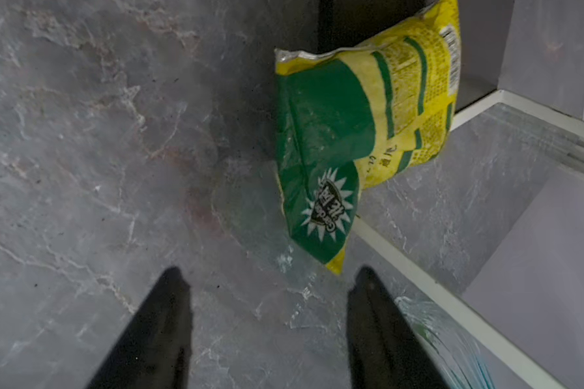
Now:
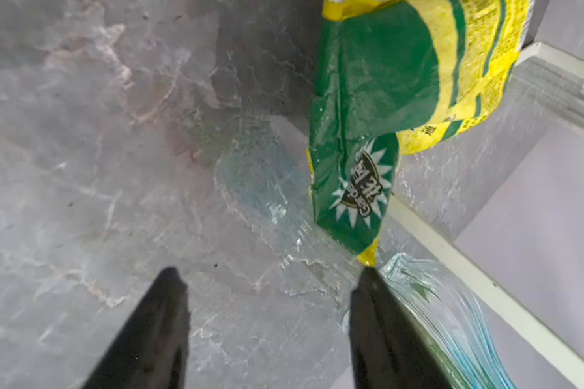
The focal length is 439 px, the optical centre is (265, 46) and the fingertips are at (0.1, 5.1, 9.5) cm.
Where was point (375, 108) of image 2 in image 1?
[321, 138]
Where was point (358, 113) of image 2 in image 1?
[310, 143]
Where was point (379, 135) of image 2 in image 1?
[338, 165]
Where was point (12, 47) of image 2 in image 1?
[68, 102]
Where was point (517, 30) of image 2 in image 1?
[444, 77]
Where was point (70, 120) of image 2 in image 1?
[104, 153]
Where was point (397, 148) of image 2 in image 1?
[358, 177]
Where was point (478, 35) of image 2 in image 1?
[403, 81]
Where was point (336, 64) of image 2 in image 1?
[288, 106]
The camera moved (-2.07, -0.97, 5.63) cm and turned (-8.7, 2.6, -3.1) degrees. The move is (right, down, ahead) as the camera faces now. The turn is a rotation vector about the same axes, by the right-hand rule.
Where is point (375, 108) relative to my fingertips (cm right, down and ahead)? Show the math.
Same point in image 1: (321, 138)
Lens distortion: small
Corrected for the turn = (321, 138) rotated by (8.7, -2.6, 3.1) degrees = (297, 72)
Parallax in x = 297 - 375 = -78 px
Pixels from centre = 297 - 265 = 32 px
Depth = (focal length × move right - pixels from centre × move ahead) / parallax = (439 × (-2.07) - 32 × 5.63) / (-78) = (-908.73 - 180.16) / (-78) = -1088.89 / (-78) = 14.0 cm
Right of the camera ≈ 3.5 cm
Down from the camera ≈ 1.8 cm
Offset = (right, down, depth) - fingertips = (3.5, 1.8, 14.0) - (0.1, 5.1, 9.5) = (3.4, -3.3, 4.5) cm
Would the fingertips close on that exact spot? no
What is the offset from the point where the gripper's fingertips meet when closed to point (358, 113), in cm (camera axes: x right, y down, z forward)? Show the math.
Same point in image 1: (310, 143)
Lens distortion: small
Corrected for the turn = (310, 143) rotated by (8.7, -2.6, 3.1) degrees = (286, 76)
Parallax in x = 286 - 358 = -72 px
Pixels from centre = 286 - 265 = 21 px
Depth = (focal length × move right - pixels from centre × move ahead) / parallax = (439 × (-2.07) - 21 × 5.63) / (-72) = (-908.73 - 118.23) / (-72) = -1026.96 / (-72) = 14.3 cm
Right of the camera ≈ 3.0 cm
Down from the camera ≈ 2.0 cm
Offset = (right, down, depth) - fingertips = (3.0, 2.0, 14.3) - (0.1, 5.1, 9.5) = (2.9, -3.1, 4.8) cm
Would the fingertips close on that exact spot? no
